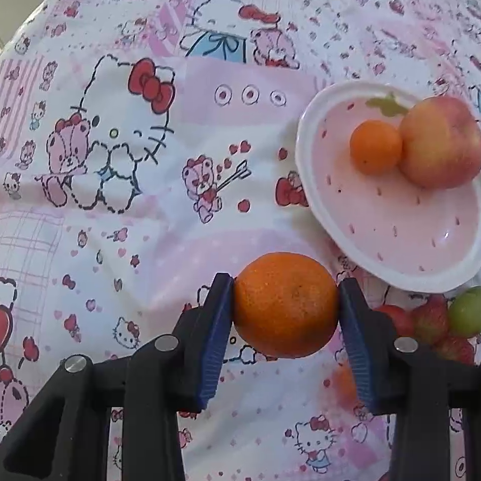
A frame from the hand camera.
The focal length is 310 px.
Relative to the camera, the large round orange mandarin near (287, 298) sits at a depth of 10 cm.
The span of the large round orange mandarin near (287, 298) from edge to edge is 4 cm.
